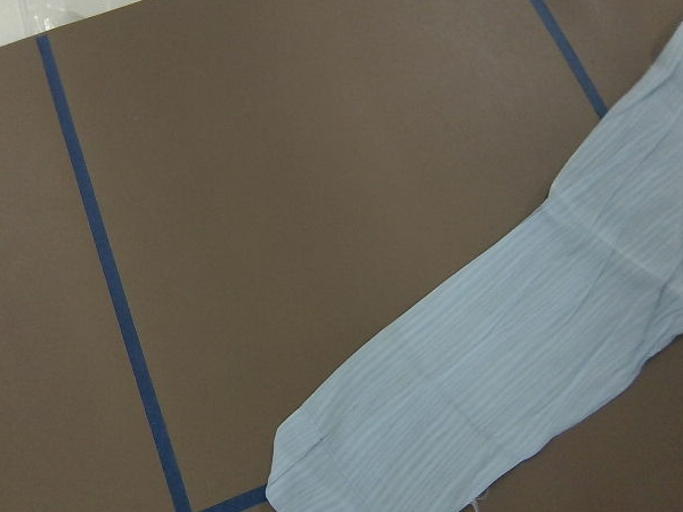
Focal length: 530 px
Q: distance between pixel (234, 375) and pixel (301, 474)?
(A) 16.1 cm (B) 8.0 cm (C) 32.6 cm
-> (B) 8.0 cm
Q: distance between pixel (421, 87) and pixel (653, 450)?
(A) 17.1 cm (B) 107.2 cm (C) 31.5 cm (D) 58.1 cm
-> (C) 31.5 cm
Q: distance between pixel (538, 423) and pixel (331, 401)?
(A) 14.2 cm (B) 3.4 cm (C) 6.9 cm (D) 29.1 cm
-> (A) 14.2 cm
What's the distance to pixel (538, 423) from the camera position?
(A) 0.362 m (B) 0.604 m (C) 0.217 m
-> (A) 0.362 m
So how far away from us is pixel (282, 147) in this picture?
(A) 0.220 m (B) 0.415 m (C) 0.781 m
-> (B) 0.415 m
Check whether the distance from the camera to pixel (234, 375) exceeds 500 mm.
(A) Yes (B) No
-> (B) No
